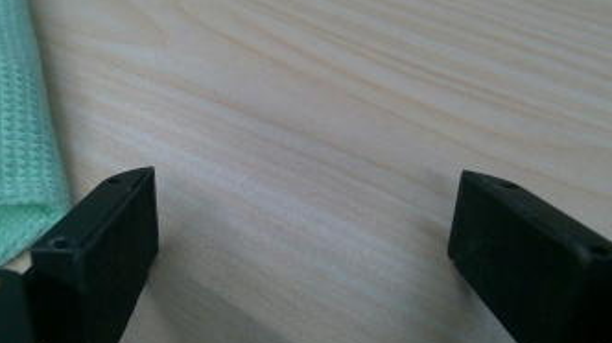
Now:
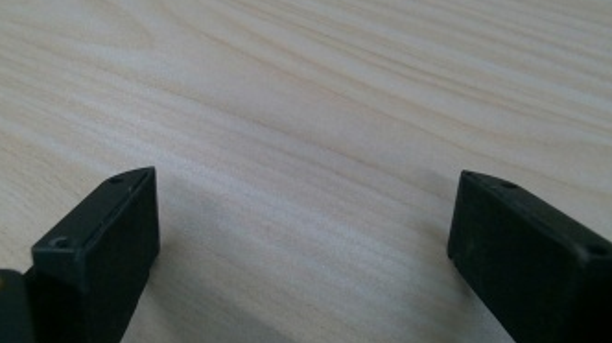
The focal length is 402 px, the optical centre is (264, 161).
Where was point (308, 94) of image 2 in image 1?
[321, 94]
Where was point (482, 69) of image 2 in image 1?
[495, 71]
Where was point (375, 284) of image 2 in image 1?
[385, 286]
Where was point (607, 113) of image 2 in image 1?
out of view
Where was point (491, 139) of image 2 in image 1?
[504, 142]
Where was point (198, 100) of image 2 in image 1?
[210, 98]
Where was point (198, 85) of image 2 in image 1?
[210, 83]
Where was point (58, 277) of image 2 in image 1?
on the gripper
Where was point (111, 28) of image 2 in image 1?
[124, 25]
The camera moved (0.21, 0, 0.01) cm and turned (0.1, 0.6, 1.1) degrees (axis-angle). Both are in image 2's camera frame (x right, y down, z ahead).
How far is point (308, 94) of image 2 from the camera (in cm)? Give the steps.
Same point in image 1: (321, 94)
Lens distortion: small
Without the rotation = (321, 94) rotated by (-0.1, -0.6, -1.1) degrees = (315, 94)
Disparity in x = 315 - 308 = 7 px, too small to triangulate
Estimated depth ≈ 13.0 cm
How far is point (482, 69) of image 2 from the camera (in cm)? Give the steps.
Same point in image 1: (495, 71)
Lens distortion: small
Without the rotation = (495, 71) rotated by (-0.1, -0.6, -1.1) degrees = (488, 68)
Disparity in x = 488 - 482 = 6 px, too small to triangulate
Estimated depth ≈ 13.5 cm
